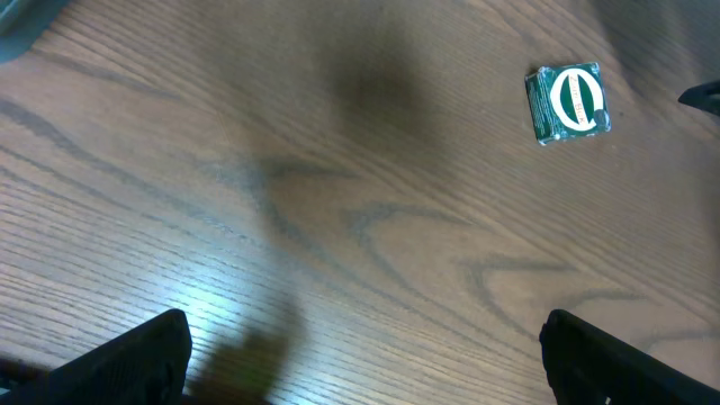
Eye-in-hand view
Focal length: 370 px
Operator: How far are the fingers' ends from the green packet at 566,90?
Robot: 313 mm
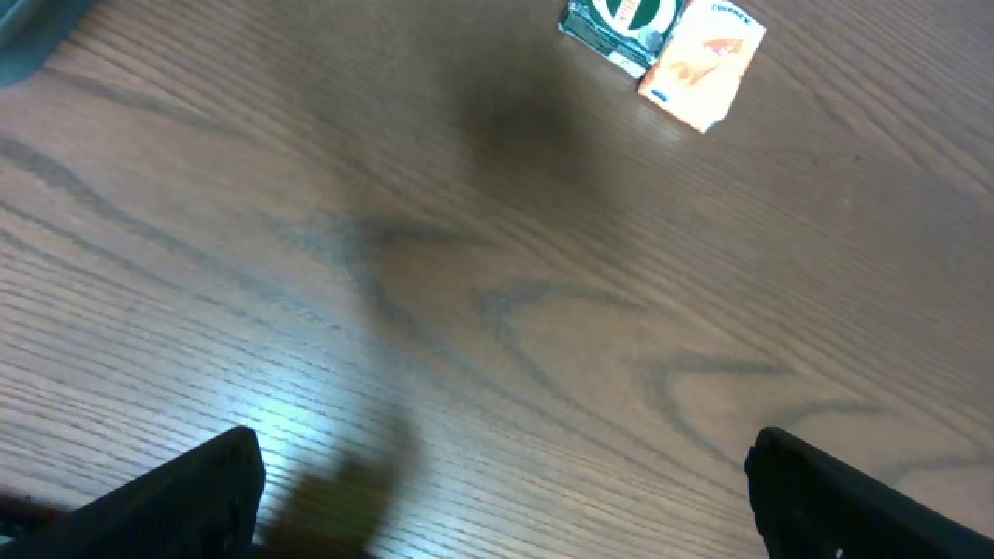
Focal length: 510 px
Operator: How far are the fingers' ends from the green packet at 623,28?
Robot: 276 mm
